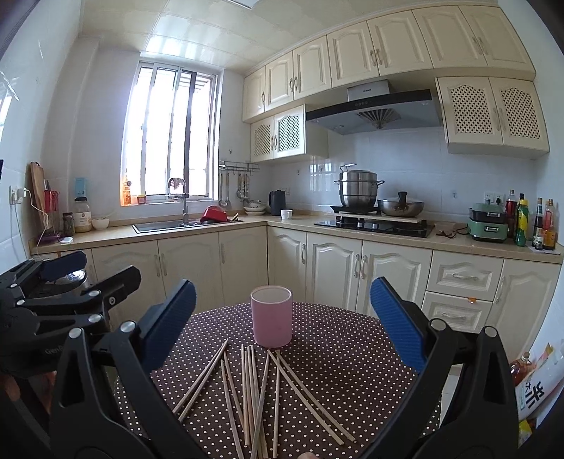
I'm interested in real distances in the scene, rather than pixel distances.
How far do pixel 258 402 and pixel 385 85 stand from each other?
63.17 inches

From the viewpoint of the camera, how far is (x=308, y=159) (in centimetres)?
201.3

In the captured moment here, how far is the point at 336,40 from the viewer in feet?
4.060

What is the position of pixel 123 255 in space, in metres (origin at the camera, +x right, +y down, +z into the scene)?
(-0.906, 0.217, 0.984)

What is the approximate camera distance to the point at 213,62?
1.759 metres

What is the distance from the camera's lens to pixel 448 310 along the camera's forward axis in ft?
2.631

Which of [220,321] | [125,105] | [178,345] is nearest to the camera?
[178,345]

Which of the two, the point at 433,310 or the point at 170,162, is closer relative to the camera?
the point at 433,310

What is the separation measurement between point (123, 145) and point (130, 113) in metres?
0.335

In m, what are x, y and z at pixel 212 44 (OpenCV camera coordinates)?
(-0.639, -1.573, 1.432)

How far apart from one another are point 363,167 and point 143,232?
172.7 cm

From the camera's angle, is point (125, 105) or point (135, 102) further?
point (135, 102)

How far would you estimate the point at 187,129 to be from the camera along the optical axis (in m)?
1.834

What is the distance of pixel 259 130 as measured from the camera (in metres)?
2.162

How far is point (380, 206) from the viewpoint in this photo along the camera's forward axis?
1.285 m

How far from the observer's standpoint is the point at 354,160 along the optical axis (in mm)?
1785

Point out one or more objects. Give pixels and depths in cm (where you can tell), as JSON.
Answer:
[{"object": "chopsticks", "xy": [251, 392], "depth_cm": 25.7}, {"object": "cloth", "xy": [345, 360], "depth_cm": 33.4}, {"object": "bottle", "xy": [519, 370]}]

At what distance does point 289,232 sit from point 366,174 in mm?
682
